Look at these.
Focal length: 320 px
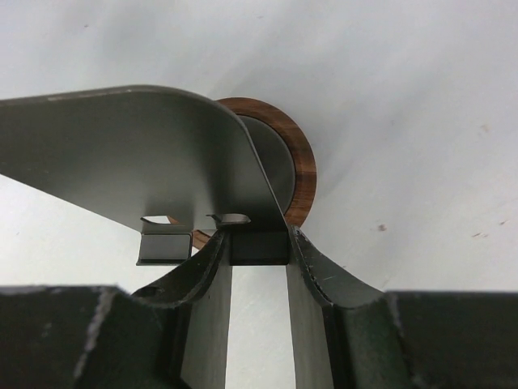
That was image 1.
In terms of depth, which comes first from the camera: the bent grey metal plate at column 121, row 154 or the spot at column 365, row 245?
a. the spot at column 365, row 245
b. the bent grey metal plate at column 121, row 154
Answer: b
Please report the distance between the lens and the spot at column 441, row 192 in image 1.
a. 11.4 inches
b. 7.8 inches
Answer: b
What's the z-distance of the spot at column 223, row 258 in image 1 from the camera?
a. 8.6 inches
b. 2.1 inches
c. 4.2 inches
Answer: c
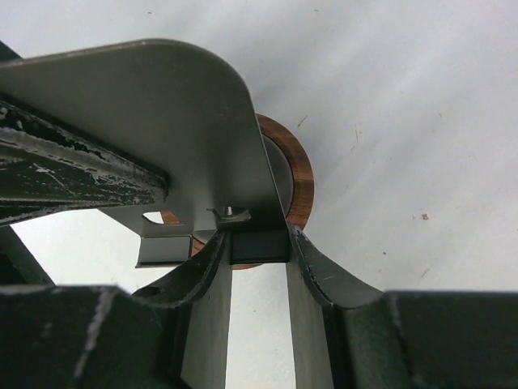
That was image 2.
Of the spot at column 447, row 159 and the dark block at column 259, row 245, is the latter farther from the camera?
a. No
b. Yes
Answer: a
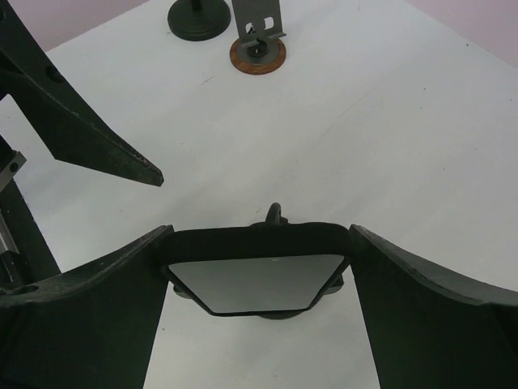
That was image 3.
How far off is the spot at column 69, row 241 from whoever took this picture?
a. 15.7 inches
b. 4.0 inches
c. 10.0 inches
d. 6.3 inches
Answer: a
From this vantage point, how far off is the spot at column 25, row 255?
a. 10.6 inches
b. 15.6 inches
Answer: b
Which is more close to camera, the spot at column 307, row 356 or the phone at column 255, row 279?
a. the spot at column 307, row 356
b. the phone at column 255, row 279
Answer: b
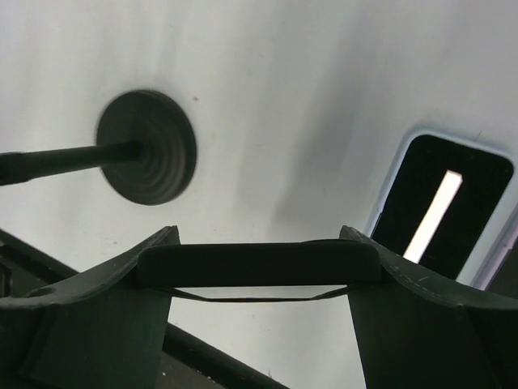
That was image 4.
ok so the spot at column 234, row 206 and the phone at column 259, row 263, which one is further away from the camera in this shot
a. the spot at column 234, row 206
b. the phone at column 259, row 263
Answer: a
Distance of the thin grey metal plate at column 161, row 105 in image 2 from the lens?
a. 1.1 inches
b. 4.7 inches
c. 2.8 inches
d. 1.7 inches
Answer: c
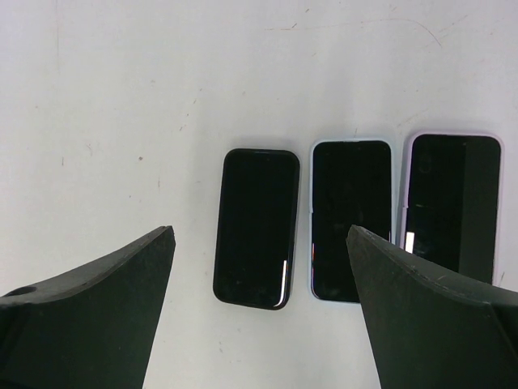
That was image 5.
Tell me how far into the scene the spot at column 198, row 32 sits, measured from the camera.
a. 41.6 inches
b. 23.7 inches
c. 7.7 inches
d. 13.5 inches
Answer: d
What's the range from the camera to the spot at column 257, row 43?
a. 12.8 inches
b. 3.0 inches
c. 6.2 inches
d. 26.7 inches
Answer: a
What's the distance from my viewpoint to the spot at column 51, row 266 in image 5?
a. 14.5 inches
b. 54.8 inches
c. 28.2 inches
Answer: a
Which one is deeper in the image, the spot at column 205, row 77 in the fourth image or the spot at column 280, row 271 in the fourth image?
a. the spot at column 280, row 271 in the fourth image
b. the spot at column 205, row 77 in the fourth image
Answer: b
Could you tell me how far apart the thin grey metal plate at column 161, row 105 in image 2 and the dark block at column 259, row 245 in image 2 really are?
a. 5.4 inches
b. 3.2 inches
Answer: b
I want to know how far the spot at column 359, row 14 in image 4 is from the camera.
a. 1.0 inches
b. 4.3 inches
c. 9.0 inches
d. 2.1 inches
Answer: c
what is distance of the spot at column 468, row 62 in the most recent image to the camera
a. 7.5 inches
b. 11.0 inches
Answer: b
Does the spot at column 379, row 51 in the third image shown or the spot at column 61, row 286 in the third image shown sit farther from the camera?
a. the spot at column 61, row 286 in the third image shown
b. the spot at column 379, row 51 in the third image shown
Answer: b
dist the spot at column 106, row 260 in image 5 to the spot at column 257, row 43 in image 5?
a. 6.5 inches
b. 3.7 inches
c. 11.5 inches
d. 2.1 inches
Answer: c
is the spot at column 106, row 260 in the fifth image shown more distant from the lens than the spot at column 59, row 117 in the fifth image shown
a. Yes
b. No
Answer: b
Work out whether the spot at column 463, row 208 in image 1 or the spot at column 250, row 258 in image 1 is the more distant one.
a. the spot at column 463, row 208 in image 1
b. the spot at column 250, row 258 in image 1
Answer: a
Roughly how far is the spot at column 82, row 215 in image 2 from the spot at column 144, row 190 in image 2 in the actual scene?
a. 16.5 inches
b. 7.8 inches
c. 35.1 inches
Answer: b
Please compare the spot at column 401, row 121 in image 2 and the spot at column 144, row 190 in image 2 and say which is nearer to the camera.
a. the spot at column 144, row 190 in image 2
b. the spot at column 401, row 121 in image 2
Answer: a
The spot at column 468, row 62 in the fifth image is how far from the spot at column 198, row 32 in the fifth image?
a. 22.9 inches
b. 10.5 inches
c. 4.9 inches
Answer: b
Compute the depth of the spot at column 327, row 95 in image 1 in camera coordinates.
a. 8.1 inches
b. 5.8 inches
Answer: a
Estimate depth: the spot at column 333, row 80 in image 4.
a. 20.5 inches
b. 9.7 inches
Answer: b
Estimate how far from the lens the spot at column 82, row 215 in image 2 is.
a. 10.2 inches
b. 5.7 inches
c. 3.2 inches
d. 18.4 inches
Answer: a
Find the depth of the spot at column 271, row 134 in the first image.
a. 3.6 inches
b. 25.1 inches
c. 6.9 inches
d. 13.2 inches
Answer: c
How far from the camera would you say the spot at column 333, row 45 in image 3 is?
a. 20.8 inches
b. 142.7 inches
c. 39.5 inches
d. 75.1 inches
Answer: a
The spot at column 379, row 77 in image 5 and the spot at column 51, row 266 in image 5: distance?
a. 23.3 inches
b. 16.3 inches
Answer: b
